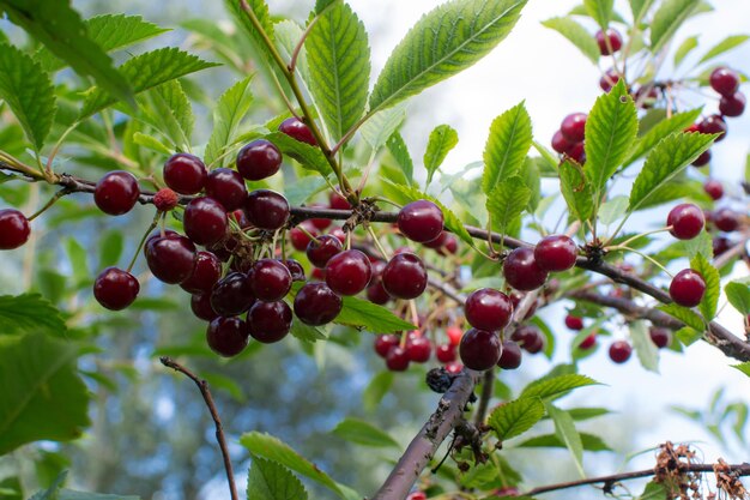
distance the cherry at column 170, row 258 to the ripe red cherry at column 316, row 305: 6 cm
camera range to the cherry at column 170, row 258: 38 cm
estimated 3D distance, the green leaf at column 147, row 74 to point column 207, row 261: 8 cm
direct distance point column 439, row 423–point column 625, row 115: 15 cm
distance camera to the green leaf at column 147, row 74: 38 cm
